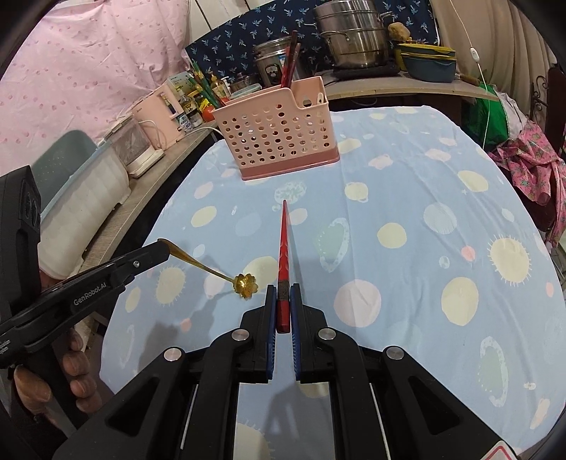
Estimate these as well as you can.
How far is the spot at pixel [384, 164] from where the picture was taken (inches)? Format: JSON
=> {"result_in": 12.1}
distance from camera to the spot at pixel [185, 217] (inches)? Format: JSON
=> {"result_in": 15.3}
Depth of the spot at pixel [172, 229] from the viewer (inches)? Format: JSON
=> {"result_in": 15.0}
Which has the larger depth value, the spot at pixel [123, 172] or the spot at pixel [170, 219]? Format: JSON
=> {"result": "spot at pixel [123, 172]"}
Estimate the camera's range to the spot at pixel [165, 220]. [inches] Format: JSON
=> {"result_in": 16.2}
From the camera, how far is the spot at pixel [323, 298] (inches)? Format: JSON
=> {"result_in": 8.2}
